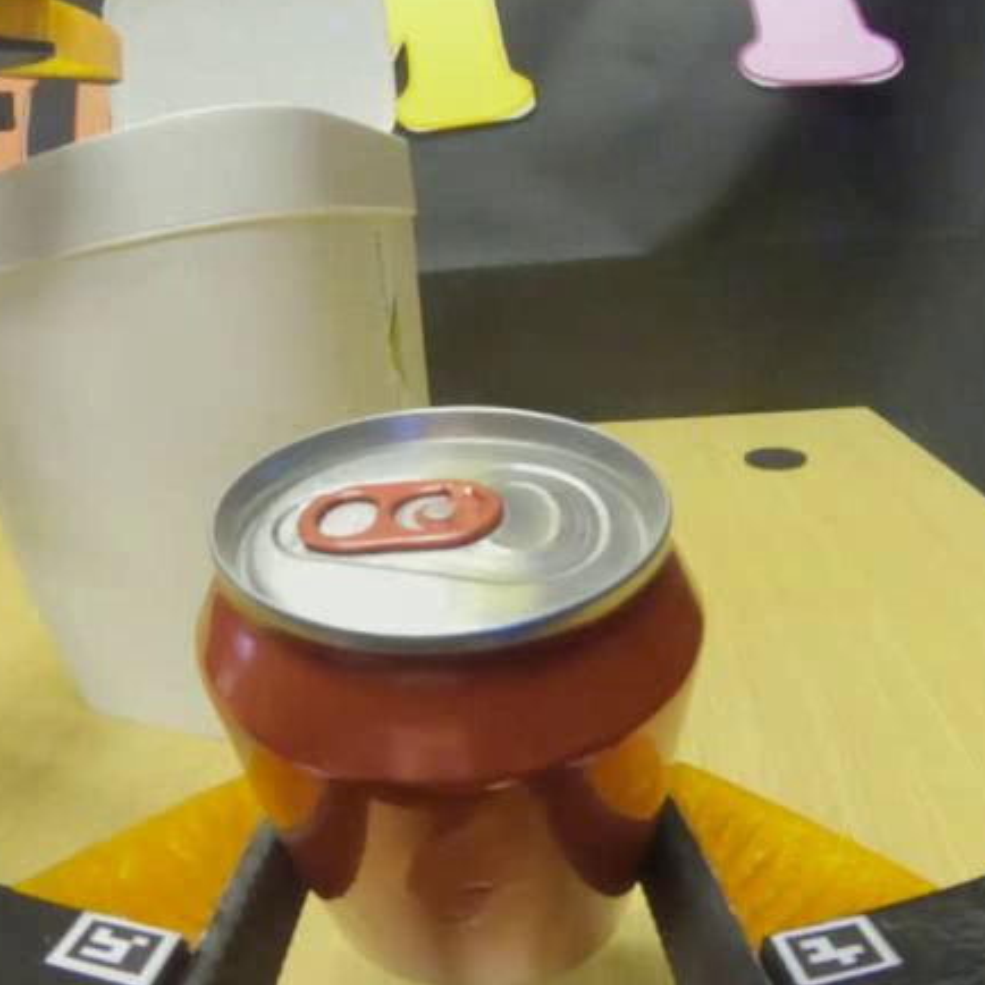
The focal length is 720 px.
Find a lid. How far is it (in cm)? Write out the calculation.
Position in the image: (448, 529)
Endpoints: (213, 541), (671, 517)
Size in the image = sqrt((671 - 213)^2 + (541 - 517)^2) = 459 px
Real size ≈ 5.5 cm
Depth = focal length * real size / size in the image = 720 * 5.5 / 459 = 8.6 cm
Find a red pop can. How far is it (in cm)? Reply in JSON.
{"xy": [448, 636], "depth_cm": 6.8}
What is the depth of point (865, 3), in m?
0.514
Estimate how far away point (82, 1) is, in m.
0.722
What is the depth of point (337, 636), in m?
0.070
